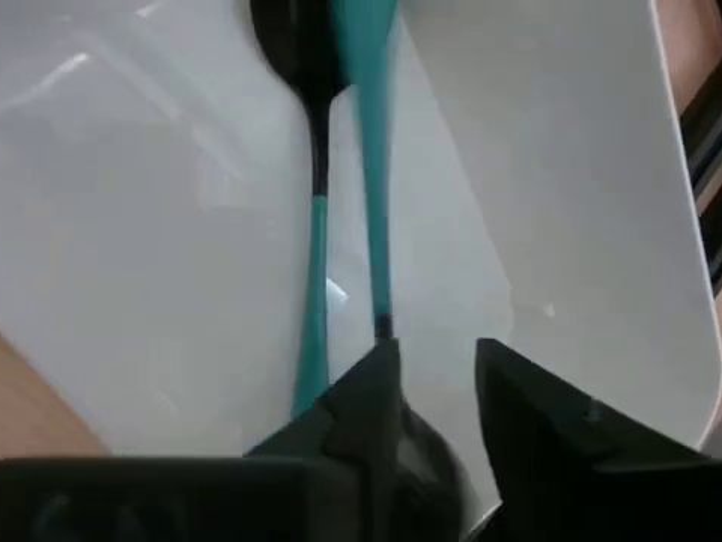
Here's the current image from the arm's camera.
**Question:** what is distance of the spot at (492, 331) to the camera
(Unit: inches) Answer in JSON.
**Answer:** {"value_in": 7.7}

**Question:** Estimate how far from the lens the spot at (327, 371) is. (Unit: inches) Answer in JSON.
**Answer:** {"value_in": 6.6}

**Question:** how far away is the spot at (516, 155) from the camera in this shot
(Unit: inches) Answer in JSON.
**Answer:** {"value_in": 5.9}

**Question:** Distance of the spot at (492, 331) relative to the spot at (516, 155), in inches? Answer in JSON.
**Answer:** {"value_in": 3.0}

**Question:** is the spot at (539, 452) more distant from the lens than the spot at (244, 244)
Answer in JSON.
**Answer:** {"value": false}

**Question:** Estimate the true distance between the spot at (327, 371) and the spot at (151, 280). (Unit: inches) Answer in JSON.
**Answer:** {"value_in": 2.5}

